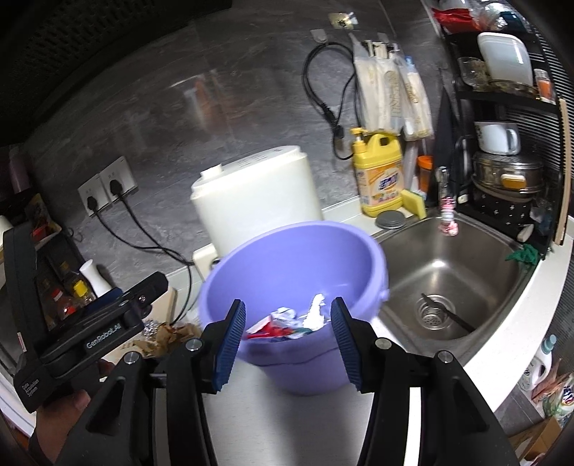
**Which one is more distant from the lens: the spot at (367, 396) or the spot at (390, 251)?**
The spot at (390, 251)

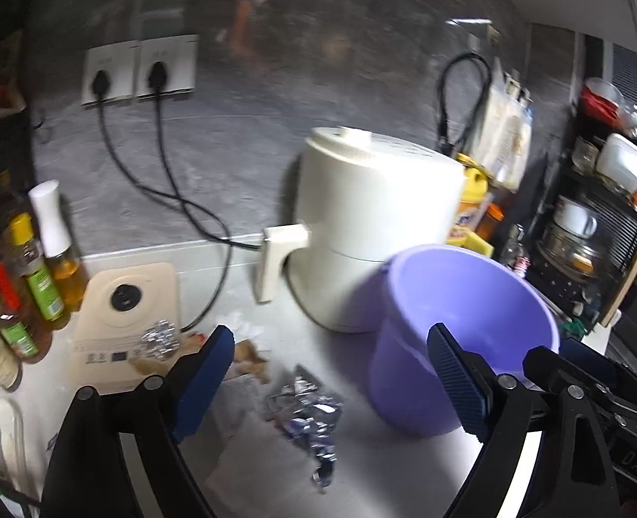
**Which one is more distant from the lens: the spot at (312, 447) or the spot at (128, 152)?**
The spot at (128, 152)

